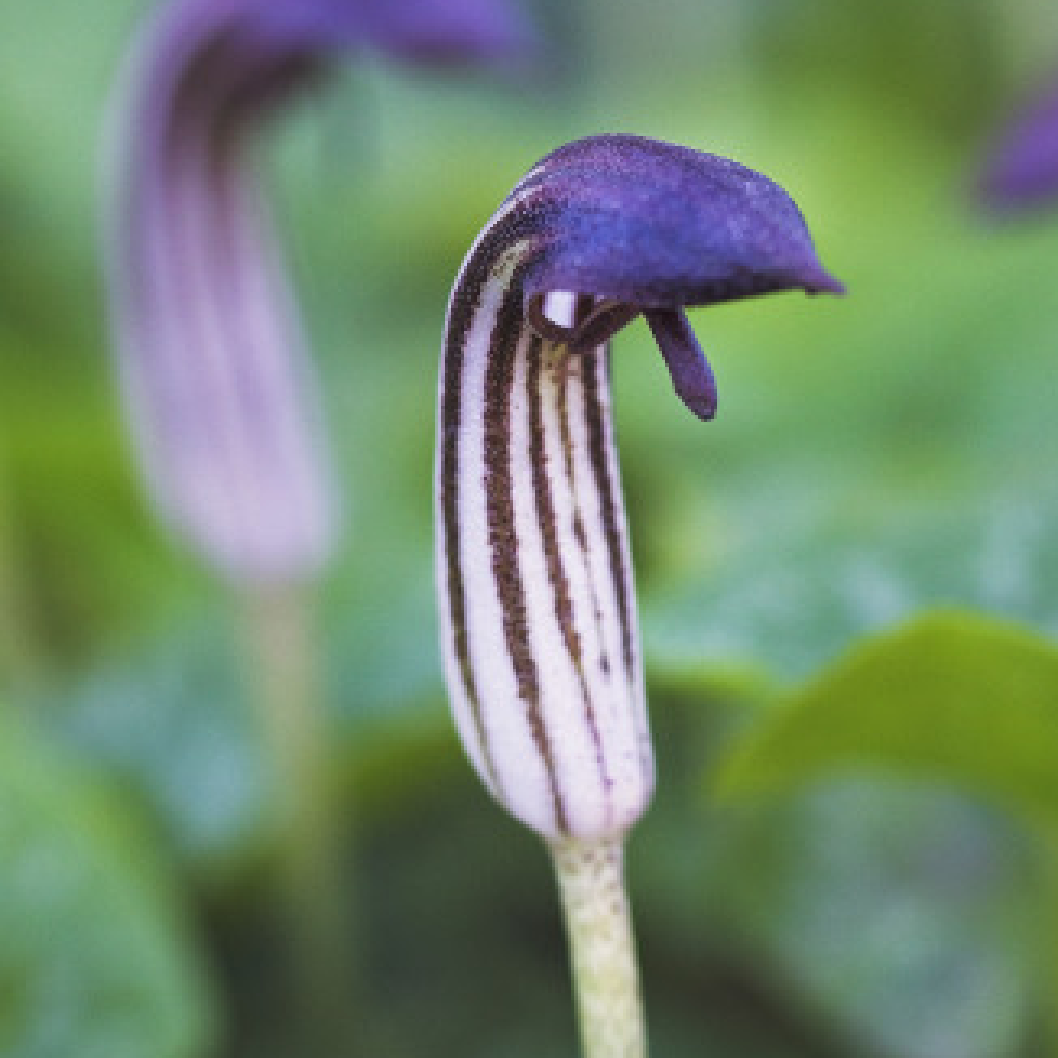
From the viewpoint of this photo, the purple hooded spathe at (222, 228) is 26.5 cm away.
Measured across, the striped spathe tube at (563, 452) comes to 1.5 cm.
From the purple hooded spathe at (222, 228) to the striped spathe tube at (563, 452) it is 7.0 cm.
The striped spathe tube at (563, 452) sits 20.3 cm from the camera.
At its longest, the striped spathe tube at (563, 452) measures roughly 3.9 cm.
